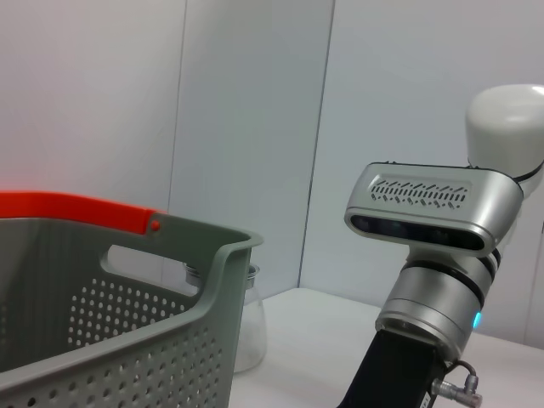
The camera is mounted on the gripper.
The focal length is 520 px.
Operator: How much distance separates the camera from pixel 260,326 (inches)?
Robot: 24.1
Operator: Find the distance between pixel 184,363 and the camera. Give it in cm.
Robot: 30.8
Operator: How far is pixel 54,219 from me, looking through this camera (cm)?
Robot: 48.0
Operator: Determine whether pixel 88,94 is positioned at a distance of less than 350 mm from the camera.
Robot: no
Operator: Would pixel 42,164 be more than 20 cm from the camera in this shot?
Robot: yes
